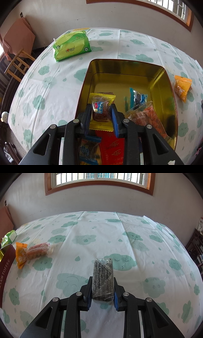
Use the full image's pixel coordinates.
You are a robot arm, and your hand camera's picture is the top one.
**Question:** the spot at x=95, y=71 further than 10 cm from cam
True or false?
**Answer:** True

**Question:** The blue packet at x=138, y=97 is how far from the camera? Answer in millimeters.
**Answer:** Approximately 130 mm

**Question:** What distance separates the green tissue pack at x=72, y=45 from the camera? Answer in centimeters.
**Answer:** Approximately 21.5 cm

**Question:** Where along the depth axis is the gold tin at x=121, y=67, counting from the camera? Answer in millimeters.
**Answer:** Approximately 168 mm

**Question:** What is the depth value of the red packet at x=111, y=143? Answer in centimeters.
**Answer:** Approximately 10.7 cm

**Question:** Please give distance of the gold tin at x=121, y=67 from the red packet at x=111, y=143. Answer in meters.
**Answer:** Approximately 0.155 m

